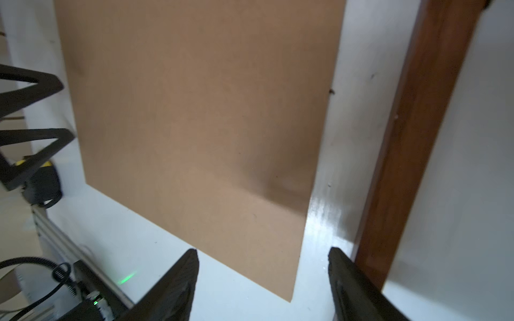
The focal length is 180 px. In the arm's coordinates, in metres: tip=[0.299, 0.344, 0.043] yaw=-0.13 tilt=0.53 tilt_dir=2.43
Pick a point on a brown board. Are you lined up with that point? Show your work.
Brown board: at (200, 81)
Spot straight below the gripper: (282, 226)
Gap right in the image ~ -0.062 m
Gap up in the image ~ 0.092 m
Image right, in the arm's axes = (cos(yaw), sin(yaw)) = (cos(-0.13), sin(-0.13)) = (0.992, -0.130)
Image up, in the arm's axes = (-sin(yaw), cos(yaw)) = (0.130, 0.992)
Move = gap right * image right + gap up * image up = -0.062 * (0.992, -0.130) + 0.092 * (0.130, 0.992) = (-0.050, 0.099) m
Goal = tip + move = (0.299, 0.344) + (-0.050, 0.099) = (0.249, 0.443) m
Length of the move = sqrt((-0.050)**2 + 0.099**2) = 0.111 m
Lined up (within 0.02 m)? 0.111 >= 0.02, so no
